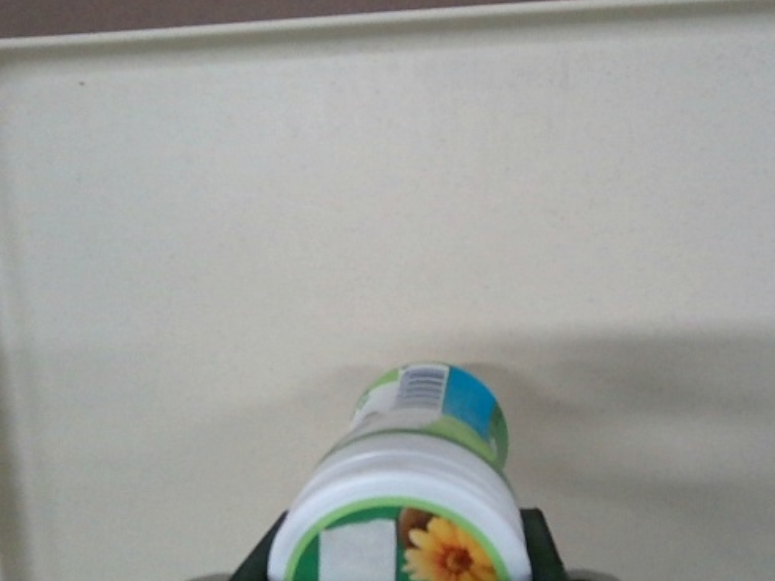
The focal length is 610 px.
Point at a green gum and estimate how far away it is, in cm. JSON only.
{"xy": [404, 575], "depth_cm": 12.0}
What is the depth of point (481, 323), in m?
0.23
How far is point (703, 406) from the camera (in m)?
0.23
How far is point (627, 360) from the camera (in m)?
0.23
